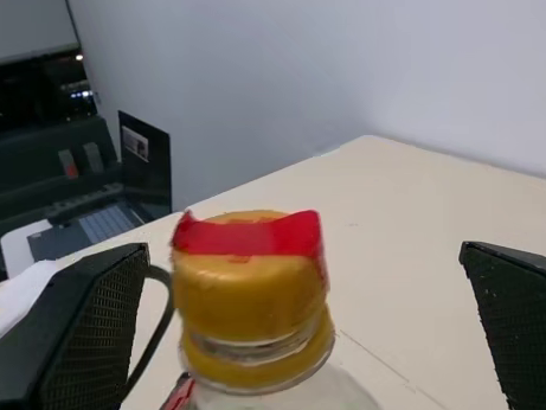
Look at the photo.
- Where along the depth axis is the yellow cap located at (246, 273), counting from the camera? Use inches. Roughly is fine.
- 3 in
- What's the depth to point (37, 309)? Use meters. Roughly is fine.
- 0.07 m
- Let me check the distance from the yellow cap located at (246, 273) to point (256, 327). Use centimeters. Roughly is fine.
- 1 cm
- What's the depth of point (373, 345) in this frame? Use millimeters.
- 422 mm
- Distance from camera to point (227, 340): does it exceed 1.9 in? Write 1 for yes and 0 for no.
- 1
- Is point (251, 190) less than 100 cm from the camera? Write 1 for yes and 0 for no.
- 1
